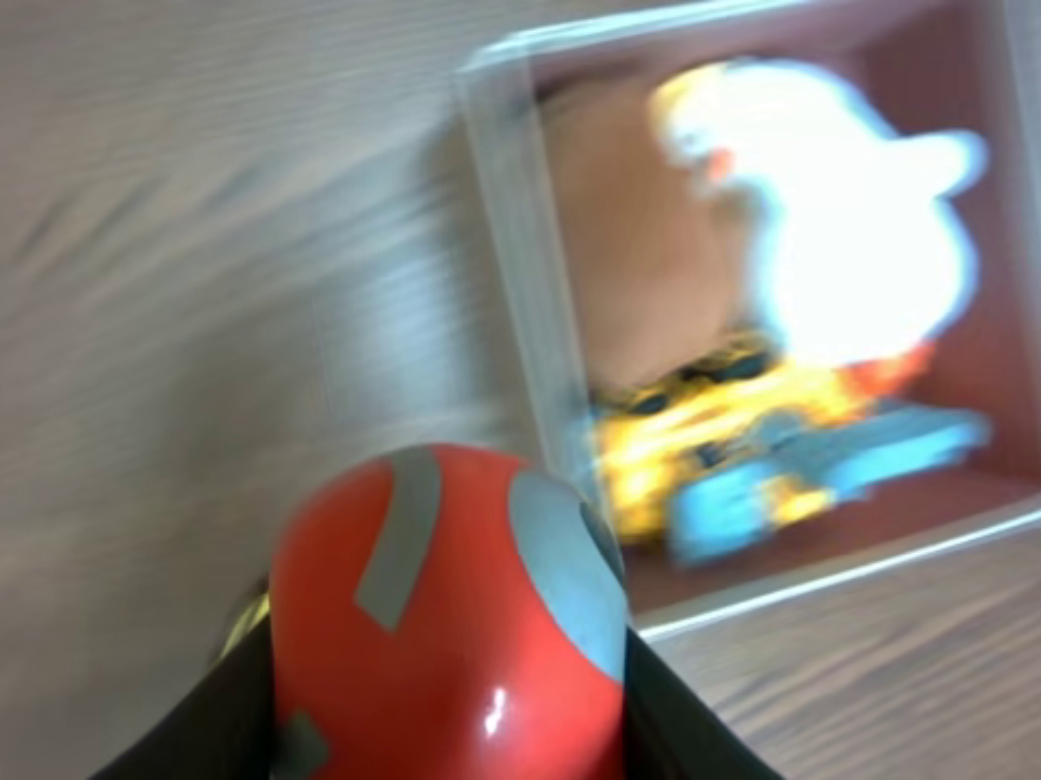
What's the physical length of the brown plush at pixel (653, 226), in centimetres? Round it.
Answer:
close to 10 centimetres
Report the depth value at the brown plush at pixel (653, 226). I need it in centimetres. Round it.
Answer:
The depth is 23 centimetres.
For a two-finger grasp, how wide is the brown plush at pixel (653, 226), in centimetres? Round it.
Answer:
About 6 centimetres across.
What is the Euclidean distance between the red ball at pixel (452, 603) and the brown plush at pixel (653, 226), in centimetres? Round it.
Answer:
Estimated: 19 centimetres.
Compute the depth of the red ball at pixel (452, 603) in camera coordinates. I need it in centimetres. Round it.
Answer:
Its depth is about 7 centimetres.
